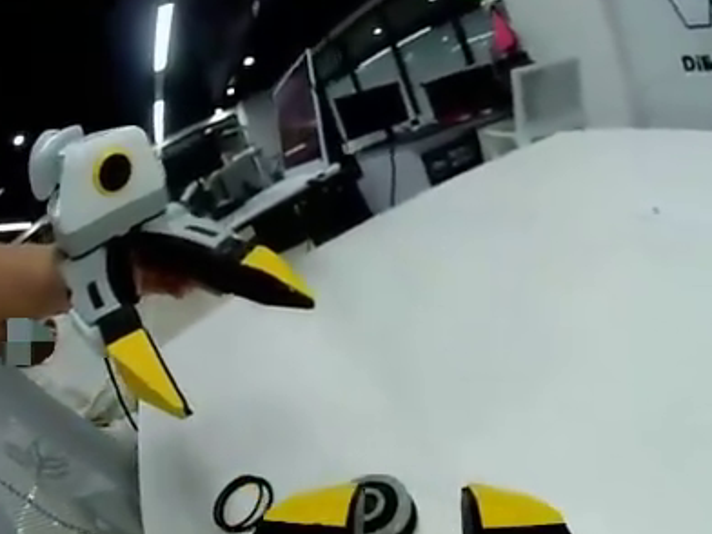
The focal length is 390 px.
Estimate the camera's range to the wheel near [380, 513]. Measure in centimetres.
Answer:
15.3 centimetres
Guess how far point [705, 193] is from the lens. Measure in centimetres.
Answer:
33.6 centimetres
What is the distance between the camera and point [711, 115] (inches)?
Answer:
26.0 inches
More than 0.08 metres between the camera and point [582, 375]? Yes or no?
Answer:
Yes
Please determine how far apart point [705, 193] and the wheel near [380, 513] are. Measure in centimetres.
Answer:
52.2 centimetres
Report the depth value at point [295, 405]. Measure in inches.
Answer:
11.3 inches
